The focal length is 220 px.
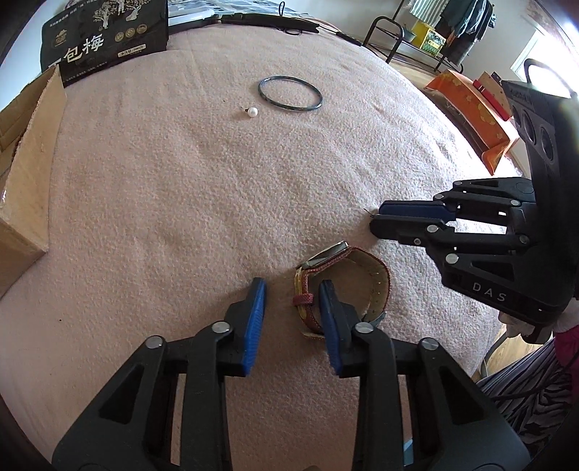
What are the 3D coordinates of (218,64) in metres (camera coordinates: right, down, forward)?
(-0.089, -0.204, 0.212)

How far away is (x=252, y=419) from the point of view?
0.088 m

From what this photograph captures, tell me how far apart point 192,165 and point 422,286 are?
19.3cm

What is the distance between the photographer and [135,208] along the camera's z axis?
0.397 ft

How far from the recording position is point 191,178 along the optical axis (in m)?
0.139

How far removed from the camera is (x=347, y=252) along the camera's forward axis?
0.125m

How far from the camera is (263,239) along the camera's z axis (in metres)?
0.134

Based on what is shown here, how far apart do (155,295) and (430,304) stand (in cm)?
19.0

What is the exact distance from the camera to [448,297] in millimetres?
149

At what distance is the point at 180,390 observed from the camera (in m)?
0.086

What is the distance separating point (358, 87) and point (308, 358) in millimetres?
311

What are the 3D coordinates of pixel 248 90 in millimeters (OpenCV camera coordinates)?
(-43, -141, 194)

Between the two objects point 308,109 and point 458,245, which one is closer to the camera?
point 458,245

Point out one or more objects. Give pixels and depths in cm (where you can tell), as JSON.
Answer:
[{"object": "red-strapped watch", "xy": [342, 286], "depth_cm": 13.3}, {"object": "metal rack", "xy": [399, 40]}, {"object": "cardboard box", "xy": [25, 170]}, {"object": "dark blue bangle", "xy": [290, 92]}, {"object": "orange box", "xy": [470, 112]}]

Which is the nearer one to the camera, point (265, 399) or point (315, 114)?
point (265, 399)

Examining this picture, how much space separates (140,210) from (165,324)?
73mm

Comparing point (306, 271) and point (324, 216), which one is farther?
point (324, 216)

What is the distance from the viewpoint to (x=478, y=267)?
8.2 cm
